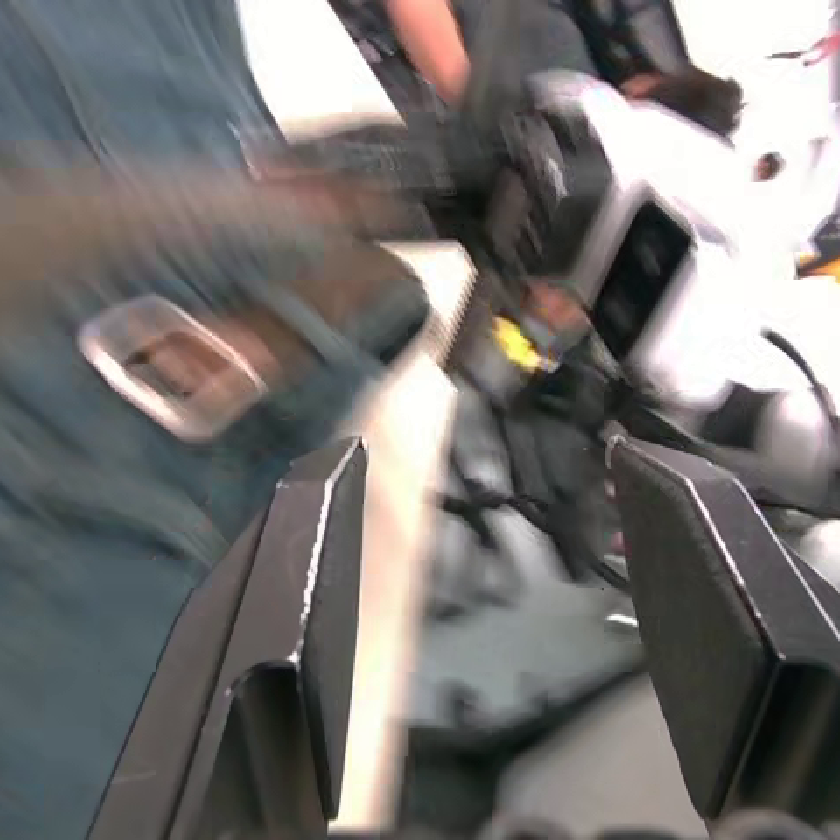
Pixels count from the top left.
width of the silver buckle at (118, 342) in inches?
2.2 inches
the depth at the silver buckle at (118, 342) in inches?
8.6 inches
